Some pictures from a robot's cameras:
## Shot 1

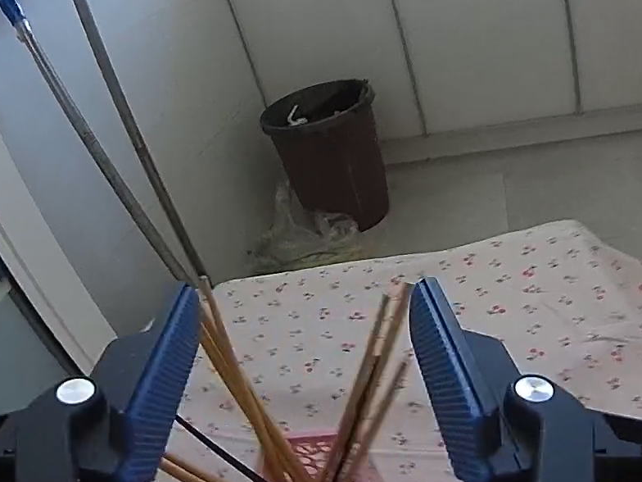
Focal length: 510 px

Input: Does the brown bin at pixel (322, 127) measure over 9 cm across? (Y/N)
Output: Y.
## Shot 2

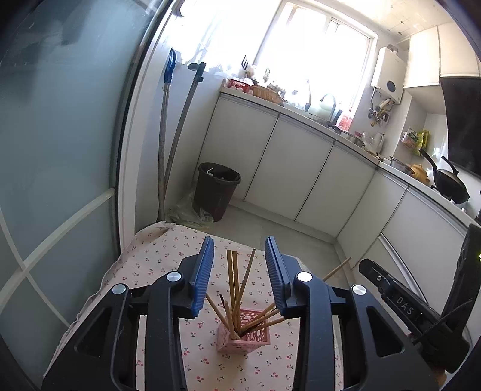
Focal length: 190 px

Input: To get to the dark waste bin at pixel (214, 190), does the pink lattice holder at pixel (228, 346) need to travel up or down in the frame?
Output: Up.
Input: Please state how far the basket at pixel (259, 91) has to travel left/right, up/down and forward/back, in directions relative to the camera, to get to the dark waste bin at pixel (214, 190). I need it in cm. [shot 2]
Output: Left 27.0 cm; down 67.5 cm; back 9.9 cm.
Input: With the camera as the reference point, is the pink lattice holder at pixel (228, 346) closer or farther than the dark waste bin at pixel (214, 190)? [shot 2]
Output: Closer.
